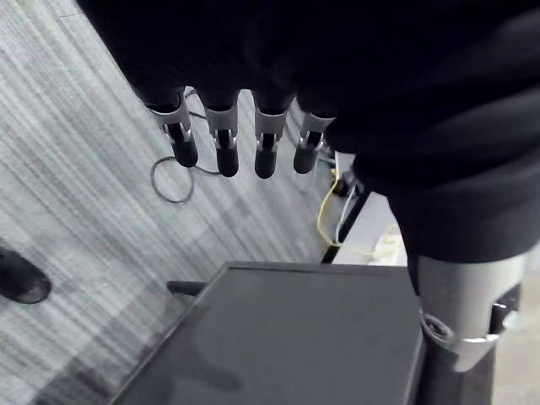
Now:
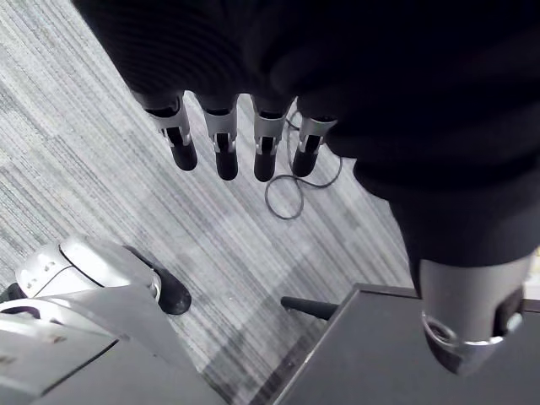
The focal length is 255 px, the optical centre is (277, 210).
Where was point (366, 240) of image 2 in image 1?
[259, 226]
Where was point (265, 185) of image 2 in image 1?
[150, 164]
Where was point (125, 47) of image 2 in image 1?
on the gripper
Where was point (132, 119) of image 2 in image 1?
out of view
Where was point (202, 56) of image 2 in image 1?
on the gripper
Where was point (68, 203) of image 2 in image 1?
out of view
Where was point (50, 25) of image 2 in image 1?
out of view
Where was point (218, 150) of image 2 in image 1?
on the gripper
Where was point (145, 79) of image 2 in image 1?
on the gripper
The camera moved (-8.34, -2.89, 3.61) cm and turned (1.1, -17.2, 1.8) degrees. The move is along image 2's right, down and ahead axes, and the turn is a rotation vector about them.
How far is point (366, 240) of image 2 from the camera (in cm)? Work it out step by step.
Same point in image 1: (259, 226)
Lens distortion: small
With the camera's turn undone = (259, 226) rotated by (-1.1, 17.2, -1.8) degrees = (337, 231)
Disparity in x = 337 - 366 = -29 px
Pixels from centre = 337 - 277 = 60 px
Depth = (focal length * move right - pixels from centre * move ahead) / disparity = (255 * (-8.34) - 60 * 3.61) / (-29) = (-2126.7 - 216.6) / (-29) = -2343.3 / (-29) = 80.8 cm
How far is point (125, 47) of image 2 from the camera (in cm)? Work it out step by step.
Same point in image 1: it moves with the camera, so can't triangulate
Depth by eye: about 6.0 cm
